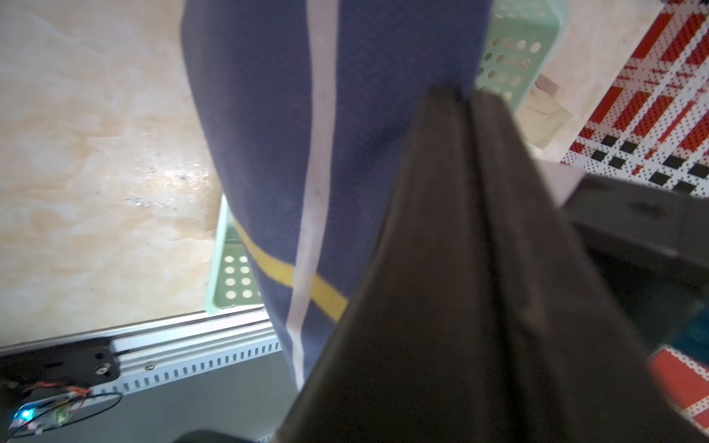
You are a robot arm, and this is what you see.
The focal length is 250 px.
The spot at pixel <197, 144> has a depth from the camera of 26.7 centimetres.
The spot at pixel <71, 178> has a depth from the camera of 21.2 centimetres.
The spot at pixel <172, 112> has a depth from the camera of 25.7 centimetres.
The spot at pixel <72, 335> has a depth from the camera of 20.7 centimetres.
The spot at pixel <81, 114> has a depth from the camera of 21.9 centimetres.
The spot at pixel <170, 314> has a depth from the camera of 23.9 centimetres.
